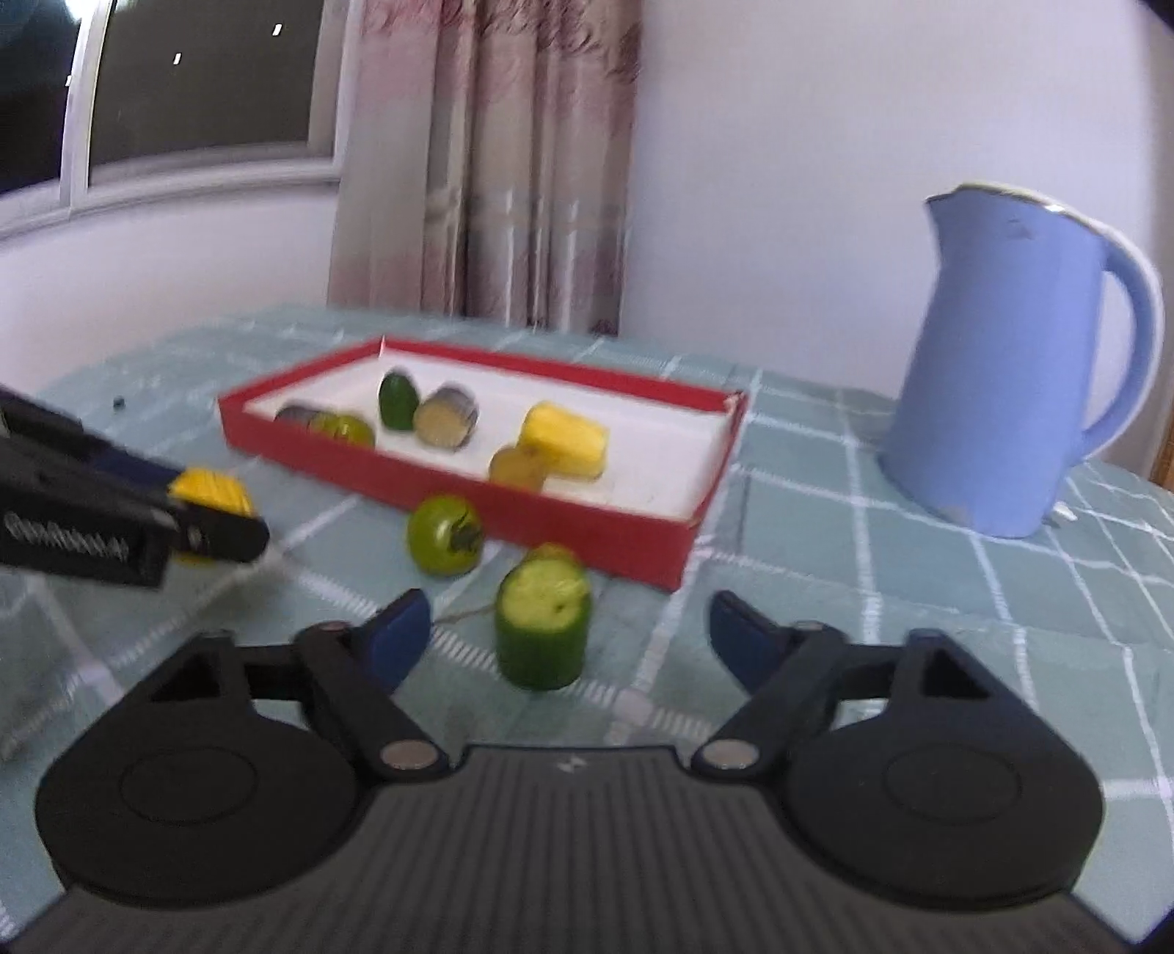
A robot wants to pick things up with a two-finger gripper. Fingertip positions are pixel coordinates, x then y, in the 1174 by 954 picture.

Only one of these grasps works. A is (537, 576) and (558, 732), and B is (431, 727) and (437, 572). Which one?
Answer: A

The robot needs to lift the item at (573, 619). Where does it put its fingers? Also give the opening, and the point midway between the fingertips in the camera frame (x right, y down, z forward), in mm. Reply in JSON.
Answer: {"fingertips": [[465, 638], [616, 647]], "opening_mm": 55, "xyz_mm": [-10, 65, 189]}

